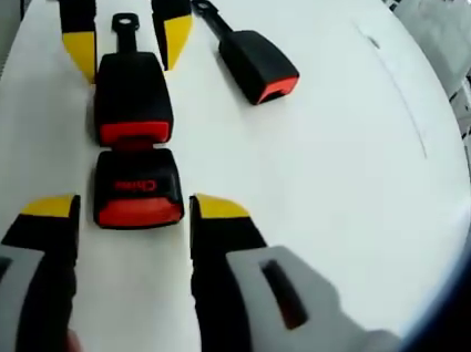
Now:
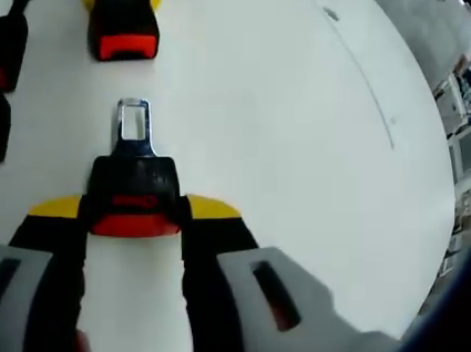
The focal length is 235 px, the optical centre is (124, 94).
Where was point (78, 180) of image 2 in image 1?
hidden
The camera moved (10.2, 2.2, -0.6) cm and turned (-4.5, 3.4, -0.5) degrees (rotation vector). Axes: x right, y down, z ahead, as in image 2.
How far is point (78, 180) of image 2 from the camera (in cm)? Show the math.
In image 1: hidden, so can't triangulate
Estimated depth: about 14.2 cm
